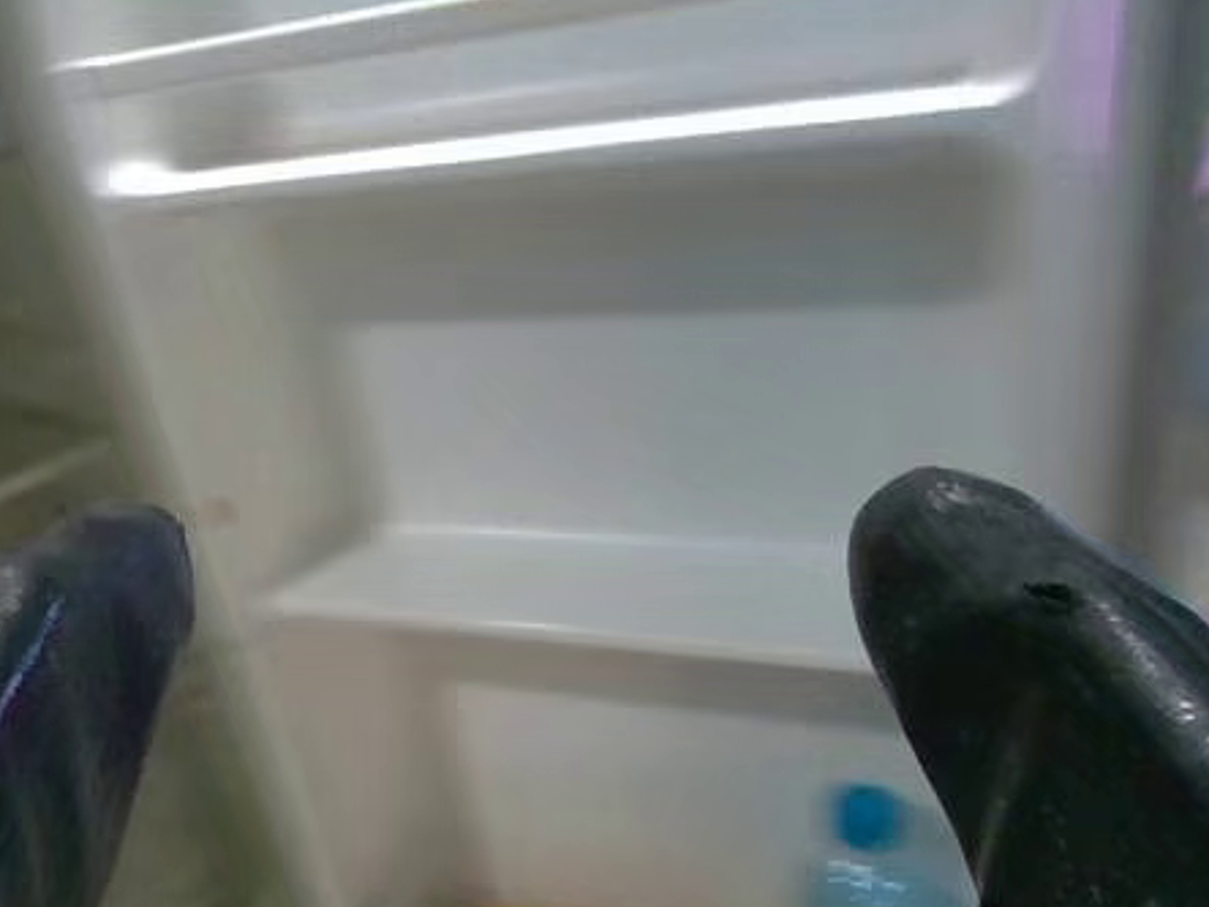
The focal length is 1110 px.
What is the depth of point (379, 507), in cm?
54.1
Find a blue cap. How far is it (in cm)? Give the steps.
Pixel: (867, 810)
Edges: (834, 818), (905, 818)
Apparent span = 905 − 834 = 71 px
Actual span ≈ 3.0 cm
Distance from the camera = focal length × actual span / apparent span = 1110 × 3.0 / 71 = 46.9 cm
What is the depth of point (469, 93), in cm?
39.9
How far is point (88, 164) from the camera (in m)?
0.411
